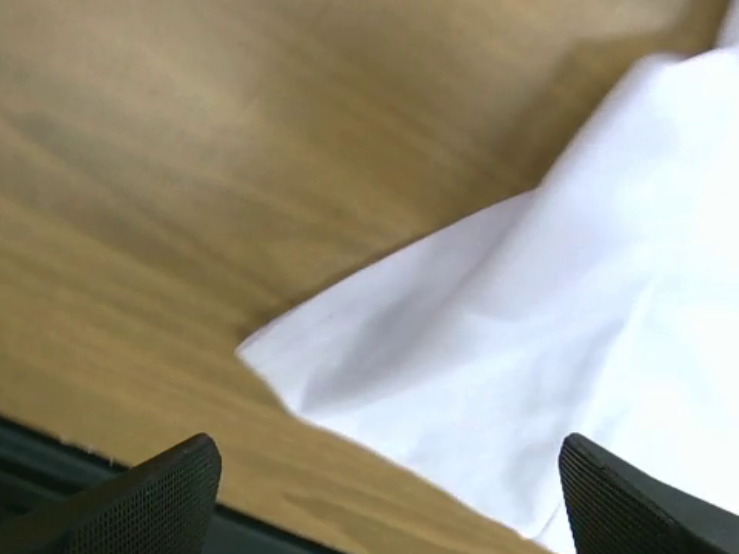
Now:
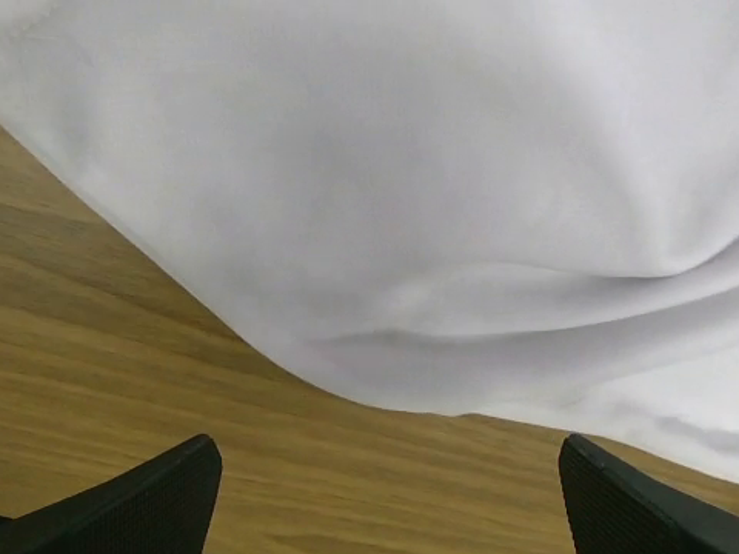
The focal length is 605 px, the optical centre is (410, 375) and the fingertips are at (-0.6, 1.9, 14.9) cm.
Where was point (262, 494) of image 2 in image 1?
[284, 454]
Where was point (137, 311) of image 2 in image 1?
[206, 260]
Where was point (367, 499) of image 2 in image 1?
[380, 477]
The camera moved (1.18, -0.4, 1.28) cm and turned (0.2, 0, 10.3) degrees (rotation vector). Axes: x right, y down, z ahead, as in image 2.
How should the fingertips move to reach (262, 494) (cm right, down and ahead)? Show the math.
Same point in image 1: (284, 454)
Lens distortion: small
Corrected for the turn = (284, 454) rotated by (-0.2, 0, -10.3) degrees = (300, 477)
Shift in x = 300 - 262 = 38 px
Pixels from centre = 300 - 410 = -110 px
Depth = (focal length × move right - pixels from centre × move ahead) / shift = (605 × 1.18 - (-110) × 1.28) / 38 = (713.9 - (-140.8)) / 38 = 854.7 / 38 = 22.5 cm
Right of the camera = (x - centre x) × depth / focal length = (262 - 410) × 22.5 / 605 = -5.5 cm
Down from the camera = (y - centre y) × depth / focal length = (494 - 375) × 22.5 / 605 = 4.4 cm
From the fingertips = (right, down, depth) - fingertips = (-5.5, 4.4, 22.5) - (-0.6, 1.9, 14.9) = (-4.9, 2.5, 7.6) cm
Between the fingers? no
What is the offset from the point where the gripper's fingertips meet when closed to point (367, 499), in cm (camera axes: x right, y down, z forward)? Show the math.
Same point in image 1: (380, 477)
Lens distortion: small
Corrected for the turn = (380, 477) rotated by (-0.2, 0, -10.3) degrees = (399, 483)
Shift in x = 399 - 367 = 32 px
Pixels from centre = 399 - 410 = -11 px
Depth = (focal length × move right - pixels from centre × move ahead) / shift = (605 × 1.18 - (-11) × 1.28) / 32 = (713.9 - (-14.08)) / 32 = 727.98 / 32 = 22.7 cm
Right of the camera = (x - centre x) × depth / focal length = (367 - 410) × 22.7 / 605 = -1.6 cm
Down from the camera = (y - centre y) × depth / focal length = (499 - 375) × 22.7 / 605 = 4.7 cm
From the fingertips = (right, down, depth) - fingertips = (-1.6, 4.7, 22.7) - (-0.6, 1.9, 14.9) = (-1.0, 2.8, 7.8) cm
Between the fingers? no
